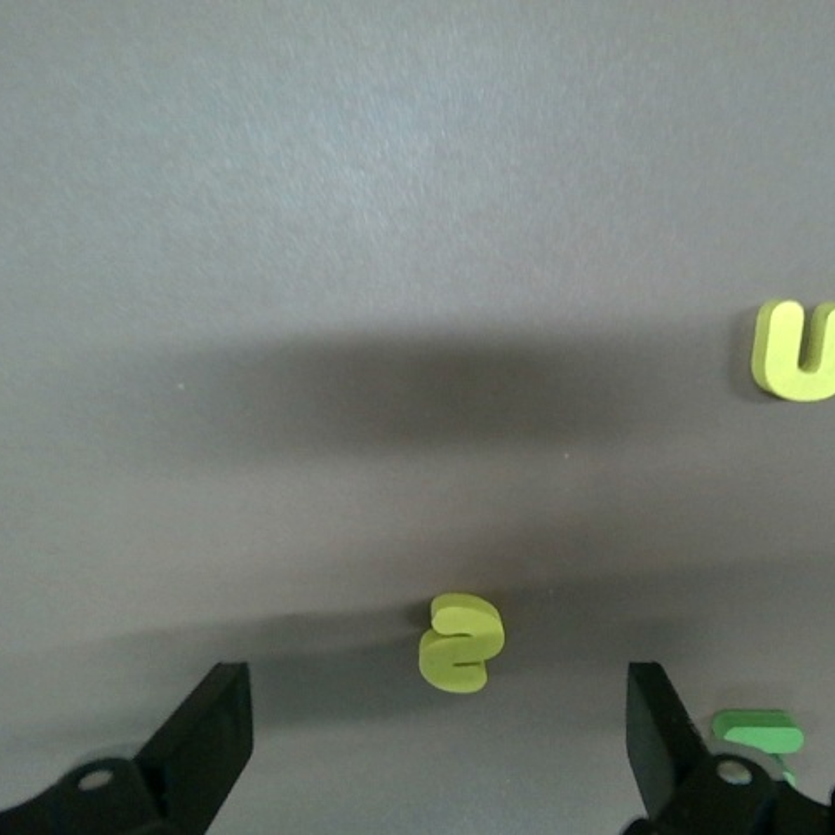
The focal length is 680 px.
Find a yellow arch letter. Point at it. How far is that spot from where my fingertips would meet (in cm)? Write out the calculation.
Where the fingertips would meet: at (439, 680), depth ≈ 16.4 cm
Yellow arch letter: at (808, 348), depth ≈ 17.0 cm
Ahead = object depth - fingertip depth = 17.0 - 16.4 = 0.6 cm
Right of the fingertips ≈ 9.3 cm
Down from the fingertips ≈ -8.2 cm
Total distance = √(ahead² + right² + down²) = √(0.6² + 9.3² + (-8.2)²) = 12.4 cm
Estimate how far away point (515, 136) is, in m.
0.155
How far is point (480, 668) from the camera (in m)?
0.177
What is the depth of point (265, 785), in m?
0.186
